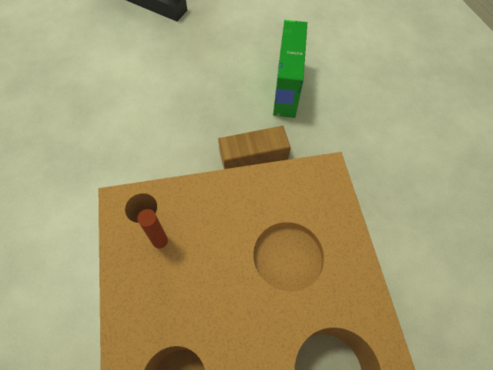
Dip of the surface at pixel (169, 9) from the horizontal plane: 89 degrees
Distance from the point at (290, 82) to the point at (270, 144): 5.0 centimetres
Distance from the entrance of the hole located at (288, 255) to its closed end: 0.8 centimetres
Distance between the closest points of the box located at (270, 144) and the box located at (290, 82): 2.3 centimetres
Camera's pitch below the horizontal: 63 degrees
